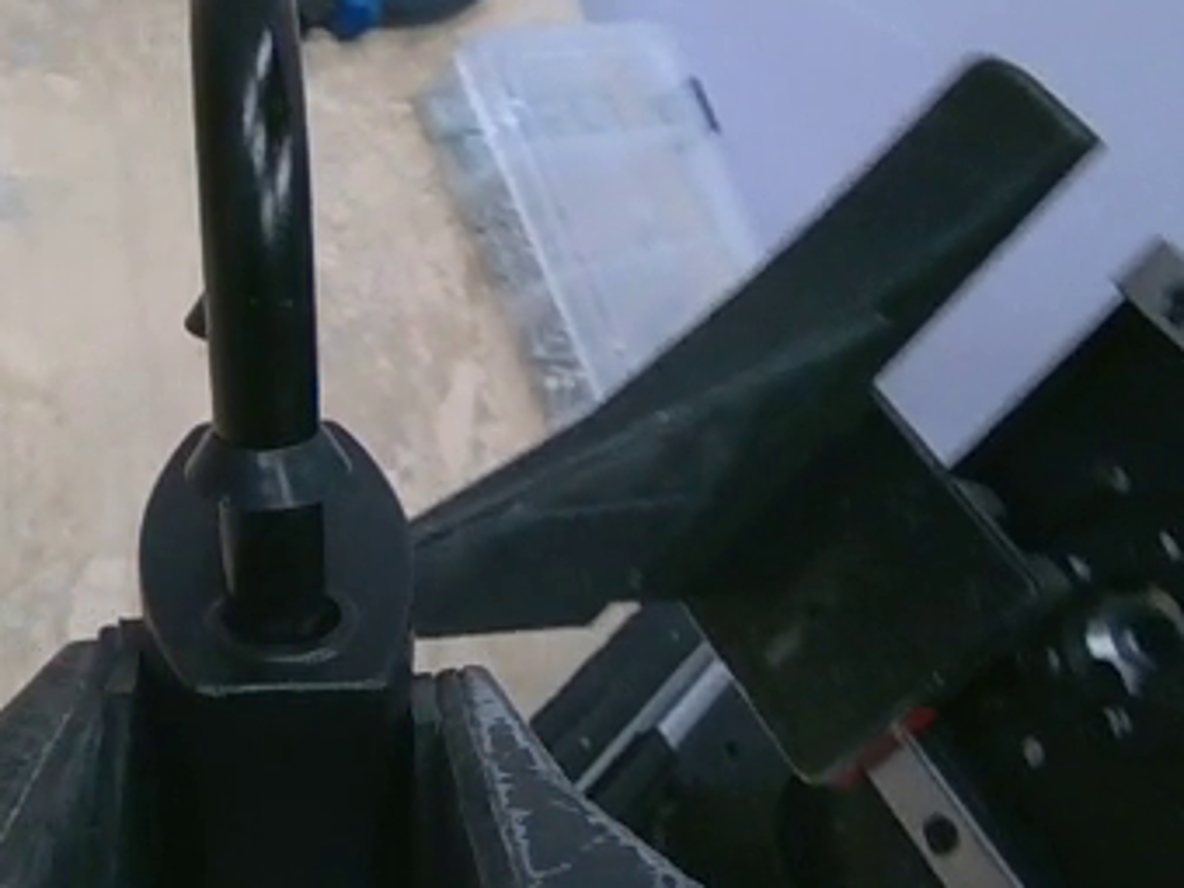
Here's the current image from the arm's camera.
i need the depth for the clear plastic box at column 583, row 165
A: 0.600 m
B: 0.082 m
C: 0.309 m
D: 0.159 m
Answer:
A
